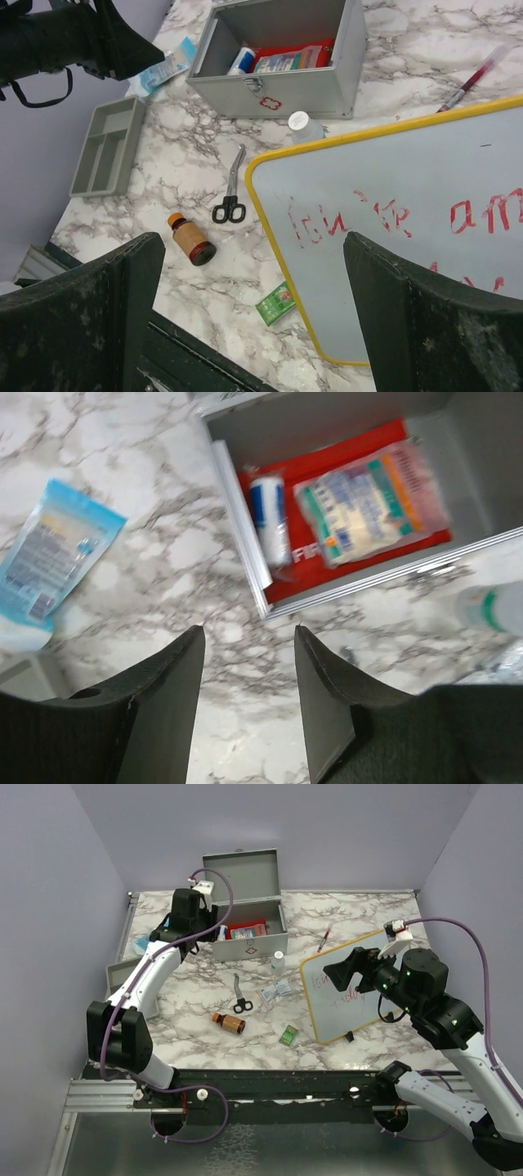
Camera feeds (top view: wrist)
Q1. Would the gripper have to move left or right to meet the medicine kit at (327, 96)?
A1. Right.

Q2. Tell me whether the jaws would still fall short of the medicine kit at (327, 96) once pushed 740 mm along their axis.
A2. No.

